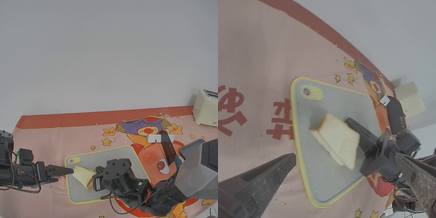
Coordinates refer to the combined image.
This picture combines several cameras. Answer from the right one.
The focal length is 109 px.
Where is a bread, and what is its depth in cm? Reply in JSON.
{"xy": [336, 142], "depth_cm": 15.0}
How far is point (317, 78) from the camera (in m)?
0.204
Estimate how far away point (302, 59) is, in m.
0.193
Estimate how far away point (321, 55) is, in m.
0.245
